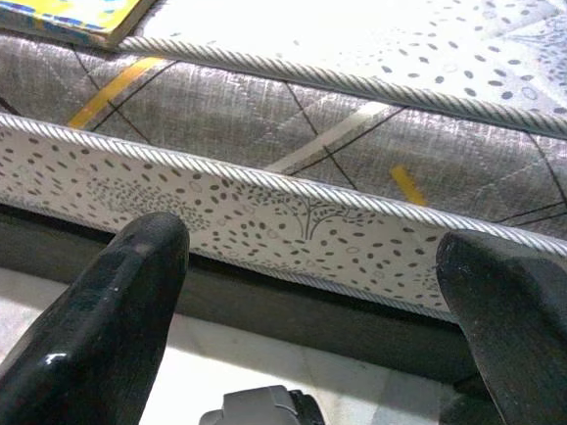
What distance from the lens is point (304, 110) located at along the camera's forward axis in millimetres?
244

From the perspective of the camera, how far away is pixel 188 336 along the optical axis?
1.773ft

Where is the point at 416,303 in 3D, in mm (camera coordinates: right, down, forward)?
(118, 81, 350)

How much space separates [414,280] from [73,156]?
283 mm

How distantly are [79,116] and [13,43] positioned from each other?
0.198 feet

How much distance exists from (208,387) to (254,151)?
368 mm

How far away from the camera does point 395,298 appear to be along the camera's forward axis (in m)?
0.353

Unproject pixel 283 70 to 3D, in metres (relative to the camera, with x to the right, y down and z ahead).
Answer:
(0.000, -0.086, 0.245)

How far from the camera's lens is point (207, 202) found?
308mm

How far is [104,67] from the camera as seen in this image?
0.266 metres

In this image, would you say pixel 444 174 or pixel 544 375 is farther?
pixel 444 174

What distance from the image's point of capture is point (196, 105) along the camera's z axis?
25.8cm

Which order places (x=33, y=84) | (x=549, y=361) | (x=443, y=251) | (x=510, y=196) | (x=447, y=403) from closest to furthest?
(x=549, y=361) → (x=443, y=251) → (x=510, y=196) → (x=33, y=84) → (x=447, y=403)

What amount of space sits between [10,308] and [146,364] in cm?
60.9

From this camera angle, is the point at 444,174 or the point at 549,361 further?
the point at 444,174

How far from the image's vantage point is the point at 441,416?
1.643 feet

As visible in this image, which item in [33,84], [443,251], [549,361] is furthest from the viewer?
[33,84]

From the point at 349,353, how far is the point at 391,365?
58 mm

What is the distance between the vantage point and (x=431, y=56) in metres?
0.264

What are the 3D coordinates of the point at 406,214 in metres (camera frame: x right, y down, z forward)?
(0.079, 0.002, 0.252)

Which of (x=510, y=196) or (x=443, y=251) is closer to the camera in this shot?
(x=443, y=251)

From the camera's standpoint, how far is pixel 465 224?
0.812 ft

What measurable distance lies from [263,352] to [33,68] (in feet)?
1.351
